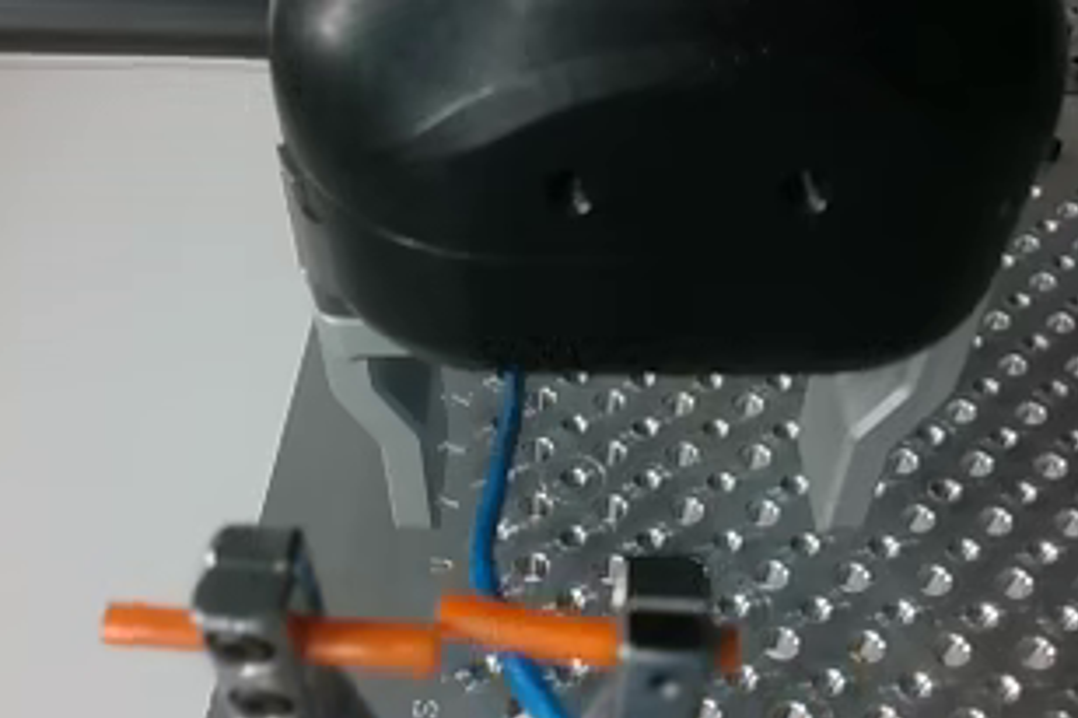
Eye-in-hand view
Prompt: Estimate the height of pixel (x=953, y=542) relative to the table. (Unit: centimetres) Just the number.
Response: 0.0

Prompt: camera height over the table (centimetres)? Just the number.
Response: 22.0

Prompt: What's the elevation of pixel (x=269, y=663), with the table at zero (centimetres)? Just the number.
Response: 16.3

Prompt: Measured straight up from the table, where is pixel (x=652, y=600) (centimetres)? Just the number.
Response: 16.8

